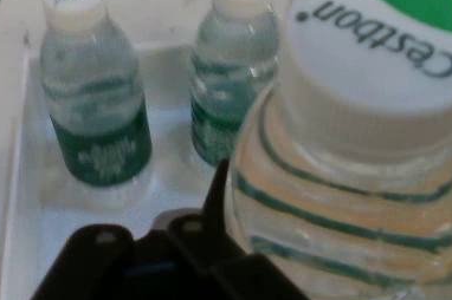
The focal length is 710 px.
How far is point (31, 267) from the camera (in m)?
0.449
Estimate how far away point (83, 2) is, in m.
0.362
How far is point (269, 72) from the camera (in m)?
0.406
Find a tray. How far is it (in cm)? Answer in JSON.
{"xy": [44, 214], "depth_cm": 49.6}
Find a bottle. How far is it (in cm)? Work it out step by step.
Pixel: (88, 60)
Opposite edges: (46, 99), (141, 82)
Size in pixels = sqrt((141 - 46)**2 + (99 - 82)**2) = 97 px
True size ~ 5.6 cm
Depth = focal length * true size / size in pixels = 710 * 5.6 / 97 = 41.0 cm
